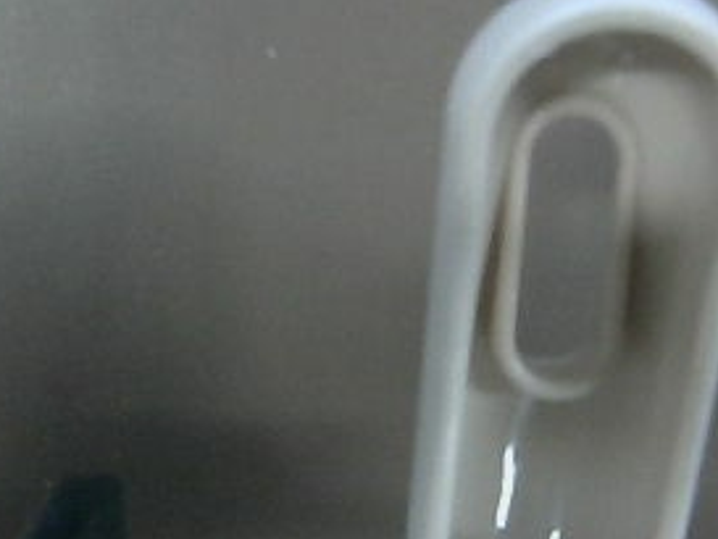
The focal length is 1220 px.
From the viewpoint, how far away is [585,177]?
0.702ft

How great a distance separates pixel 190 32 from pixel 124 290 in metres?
0.046

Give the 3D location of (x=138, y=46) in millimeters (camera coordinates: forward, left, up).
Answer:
(209, 38, 39)

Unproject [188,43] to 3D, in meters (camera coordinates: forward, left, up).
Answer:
(0.209, 0.029, 0.039)

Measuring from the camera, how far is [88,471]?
0.218 metres

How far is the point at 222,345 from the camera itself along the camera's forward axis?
0.707 feet

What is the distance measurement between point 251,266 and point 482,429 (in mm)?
50

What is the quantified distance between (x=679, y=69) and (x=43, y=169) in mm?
110

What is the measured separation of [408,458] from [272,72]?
73 millimetres

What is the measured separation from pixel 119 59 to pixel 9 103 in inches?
0.81

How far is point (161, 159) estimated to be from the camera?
212 mm

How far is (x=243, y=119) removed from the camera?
21.1 cm

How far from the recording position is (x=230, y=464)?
218mm

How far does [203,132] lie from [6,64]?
0.117 feet

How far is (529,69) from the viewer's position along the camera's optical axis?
0.201m

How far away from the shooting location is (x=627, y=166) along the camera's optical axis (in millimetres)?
206

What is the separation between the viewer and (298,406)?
0.712ft

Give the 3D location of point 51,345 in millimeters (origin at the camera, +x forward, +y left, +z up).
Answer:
(215, 54, -13)
